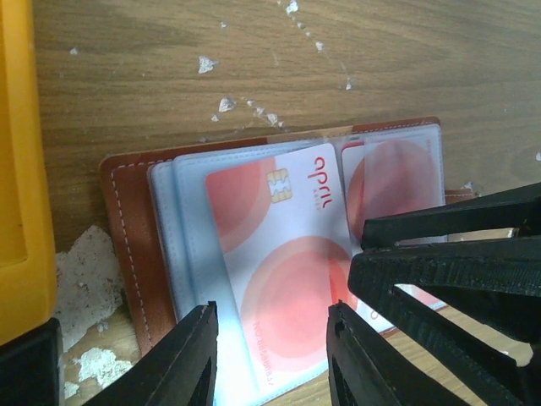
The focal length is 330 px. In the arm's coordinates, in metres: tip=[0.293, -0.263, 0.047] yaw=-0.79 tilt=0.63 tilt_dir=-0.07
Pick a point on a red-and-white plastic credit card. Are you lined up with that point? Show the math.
Red-and-white plastic credit card: pixel (279, 255)
Spot straight below the gripper: (239, 301)
Error right in the picture ~ 0.016 m
Error up in the picture ~ 0.015 m
Picture right, in the arm's axes = (cos(yaw), sin(yaw)) = (cos(-0.79), sin(-0.79)) = (0.704, -0.710)
Picture up, in the arm's axes = (-sin(yaw), cos(yaw)) = (0.710, 0.704)
Move = error right * picture right + error up * picture up = 0.016 * (0.704, -0.710) + 0.015 * (0.710, 0.704) = (0.022, -0.001) m
Goal = tip + move = (0.293, -0.263) + (0.022, -0.001) = (0.315, -0.264) m
Distance to move = sqrt(0.022**2 + (-0.001)**2) = 0.022 m
Lined up (within 0.02 m)? 0.022 >= 0.02, so no
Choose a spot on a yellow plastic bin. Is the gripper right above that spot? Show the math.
Yellow plastic bin: pixel (17, 169)
Spot straight below the gripper: (239, 301)
Error right in the picture ~ -0.057 m
Error up in the picture ~ 0.044 m
Picture right, in the arm's axes = (cos(yaw), sin(yaw)) = (cos(-0.79), sin(-0.79)) = (0.704, -0.710)
Picture up, in the arm's axes = (-sin(yaw), cos(yaw)) = (0.710, 0.704)
Move = error right * picture right + error up * picture up = -0.057 * (0.704, -0.710) + 0.044 * (0.710, 0.704) = (-0.009, 0.071) m
Goal = tip + move = (0.293, -0.263) + (-0.009, 0.071) = (0.284, -0.192) m
Distance to move = sqrt((-0.009)**2 + 0.071**2) = 0.072 m
Lined up (within 0.02 m)? 0.072 >= 0.02, so no
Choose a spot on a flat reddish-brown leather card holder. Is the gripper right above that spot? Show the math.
Flat reddish-brown leather card holder: pixel (128, 245)
Spot straight below the gripper: (239, 301)
Error right in the picture ~ -0.035 m
Error up in the picture ~ 0.022 m
Picture right, in the arm's axes = (cos(yaw), sin(yaw)) = (cos(-0.79), sin(-0.79)) = (0.704, -0.710)
Picture up, in the arm's axes = (-sin(yaw), cos(yaw)) = (0.710, 0.704)
Move = error right * picture right + error up * picture up = -0.035 * (0.704, -0.710) + 0.022 * (0.710, 0.704) = (-0.009, 0.040) m
Goal = tip + move = (0.293, -0.263) + (-0.009, 0.040) = (0.284, -0.223) m
Distance to move = sqrt((-0.009)**2 + 0.040**2) = 0.041 m
Lined up (within 0.02 m)? 0.041 >= 0.02, so no
